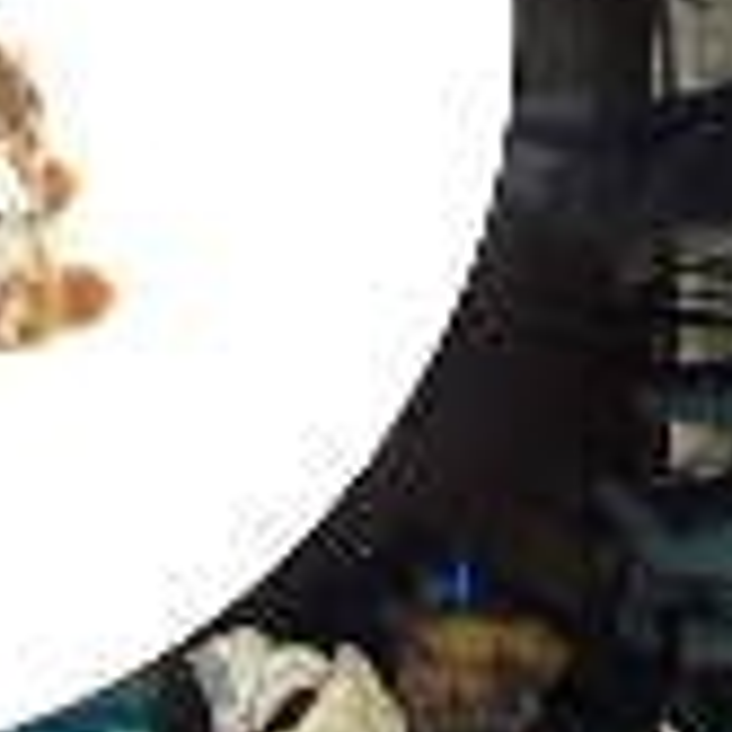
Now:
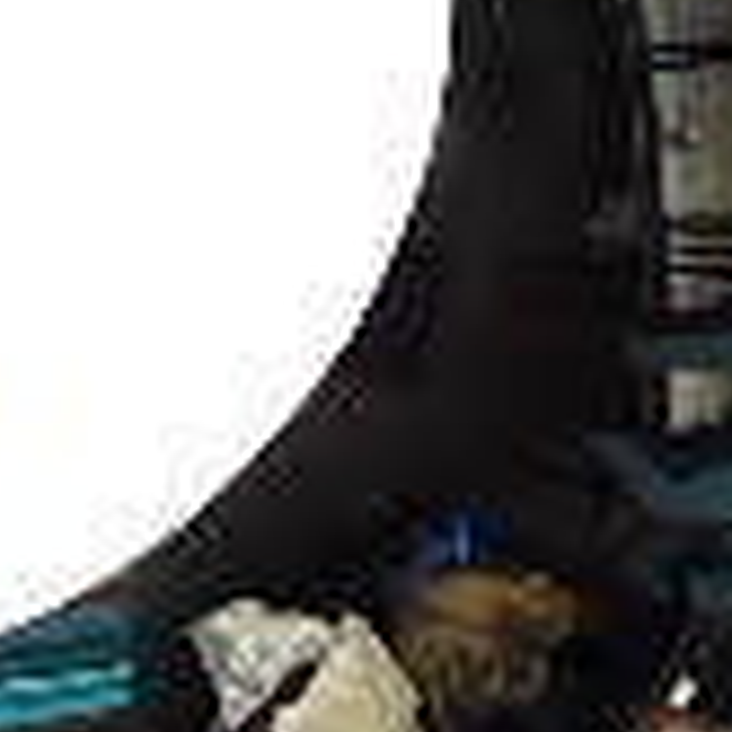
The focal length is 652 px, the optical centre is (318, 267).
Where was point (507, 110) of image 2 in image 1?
[532, 146]
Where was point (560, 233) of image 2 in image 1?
[568, 273]
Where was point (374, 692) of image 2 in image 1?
[366, 722]
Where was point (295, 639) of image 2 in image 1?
[291, 667]
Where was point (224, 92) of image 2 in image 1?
[286, 197]
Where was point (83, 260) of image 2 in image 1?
[138, 371]
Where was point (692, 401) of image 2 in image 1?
[692, 450]
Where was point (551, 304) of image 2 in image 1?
[562, 343]
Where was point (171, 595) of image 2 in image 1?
hidden
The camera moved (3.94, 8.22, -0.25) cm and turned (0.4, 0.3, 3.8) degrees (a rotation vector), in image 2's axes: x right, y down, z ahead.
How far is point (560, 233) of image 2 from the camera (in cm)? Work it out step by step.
Same point in image 1: (568, 273)
Lens distortion: too large to triangulate
Depth by eye ≈ 190.4 cm
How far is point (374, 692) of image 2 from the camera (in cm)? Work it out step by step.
Same point in image 1: (366, 722)
Lens distortion: too large to triangulate
Depth by eye ≈ 114.9 cm
